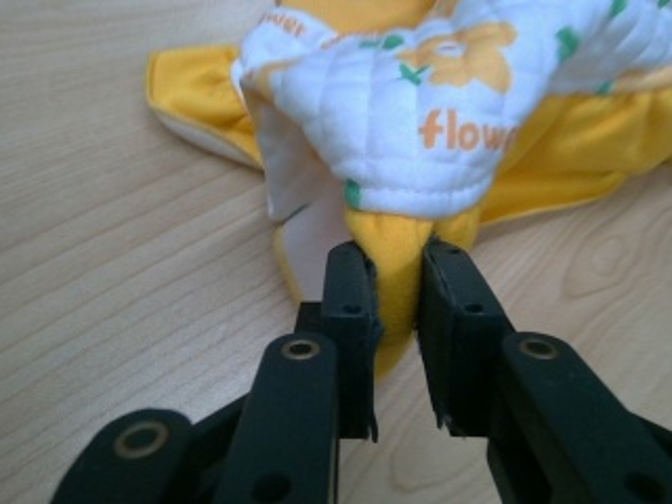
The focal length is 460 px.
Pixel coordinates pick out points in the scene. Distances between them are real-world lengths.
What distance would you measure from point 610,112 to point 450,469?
0.433 ft

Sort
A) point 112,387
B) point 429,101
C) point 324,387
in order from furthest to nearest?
point 112,387 > point 429,101 > point 324,387

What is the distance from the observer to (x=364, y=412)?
7.9 cm

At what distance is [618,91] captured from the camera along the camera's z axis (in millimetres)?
153

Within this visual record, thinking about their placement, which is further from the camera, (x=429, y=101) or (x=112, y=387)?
(x=112, y=387)

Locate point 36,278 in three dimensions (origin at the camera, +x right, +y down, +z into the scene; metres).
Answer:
(-0.095, 0.008, 0.146)

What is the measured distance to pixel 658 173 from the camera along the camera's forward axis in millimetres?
219

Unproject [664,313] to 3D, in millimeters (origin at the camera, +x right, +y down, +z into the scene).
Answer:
(133, 25, 180)

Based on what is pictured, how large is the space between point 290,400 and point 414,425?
0.096 m

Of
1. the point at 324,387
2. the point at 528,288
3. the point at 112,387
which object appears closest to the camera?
the point at 324,387

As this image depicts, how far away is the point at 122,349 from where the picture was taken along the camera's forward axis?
141 millimetres

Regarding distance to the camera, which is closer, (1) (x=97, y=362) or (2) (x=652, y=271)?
(1) (x=97, y=362)

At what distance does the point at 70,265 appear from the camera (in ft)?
0.492

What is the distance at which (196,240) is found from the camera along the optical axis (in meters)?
0.162

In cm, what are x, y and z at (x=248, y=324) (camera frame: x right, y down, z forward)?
(-2.9, 2.4, 15.1)

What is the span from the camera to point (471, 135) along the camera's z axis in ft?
0.303

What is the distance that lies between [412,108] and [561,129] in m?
0.092

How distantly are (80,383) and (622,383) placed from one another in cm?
18.2

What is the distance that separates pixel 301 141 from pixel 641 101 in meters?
0.124

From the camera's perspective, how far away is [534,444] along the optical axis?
0.193ft

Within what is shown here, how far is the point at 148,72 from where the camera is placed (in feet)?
0.592

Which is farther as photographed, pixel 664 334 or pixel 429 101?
pixel 664 334

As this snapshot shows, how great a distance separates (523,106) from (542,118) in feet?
0.203
